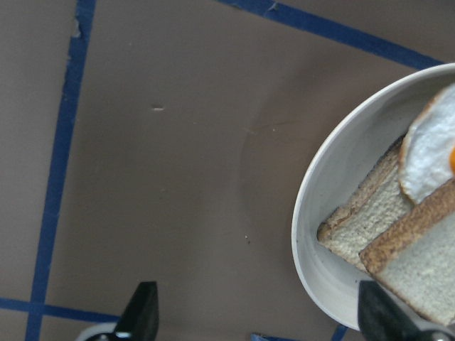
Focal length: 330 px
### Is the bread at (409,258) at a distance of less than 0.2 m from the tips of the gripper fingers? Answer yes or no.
yes

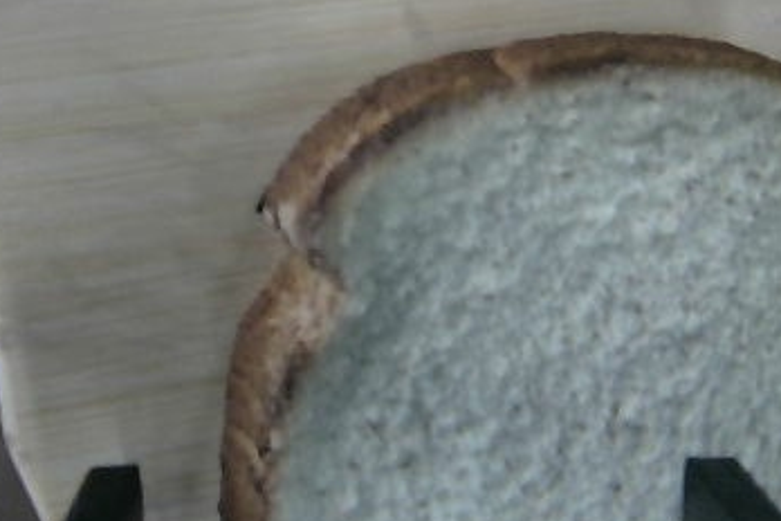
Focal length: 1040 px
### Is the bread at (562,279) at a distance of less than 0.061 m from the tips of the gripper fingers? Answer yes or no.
yes

